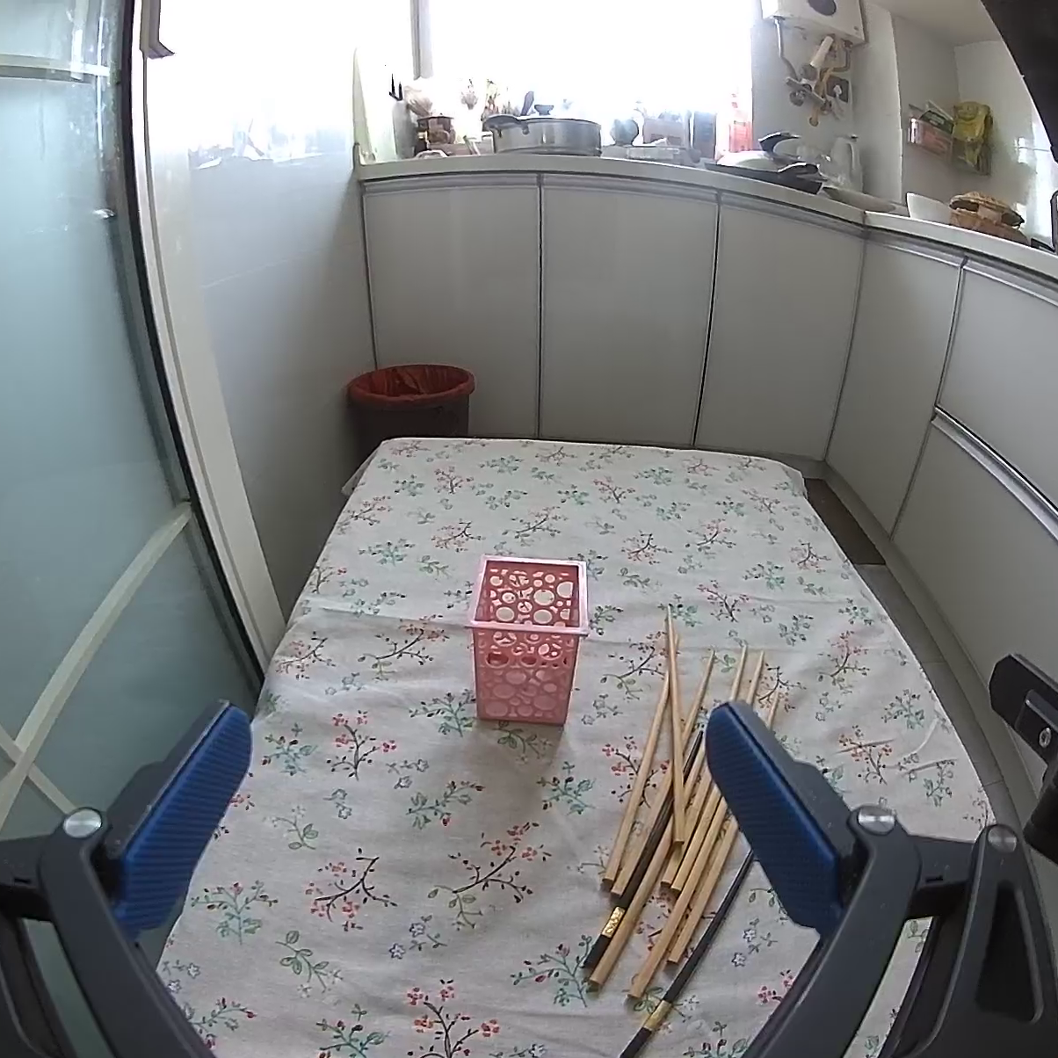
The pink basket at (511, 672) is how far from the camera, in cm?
~36.0 centimetres
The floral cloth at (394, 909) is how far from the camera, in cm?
~26.8 centimetres
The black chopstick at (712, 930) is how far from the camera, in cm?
~24.3 centimetres
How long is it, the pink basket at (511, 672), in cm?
~11.8 centimetres
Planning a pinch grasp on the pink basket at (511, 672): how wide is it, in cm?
~6.8 centimetres
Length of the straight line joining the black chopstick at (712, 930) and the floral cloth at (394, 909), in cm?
~19.2 centimetres
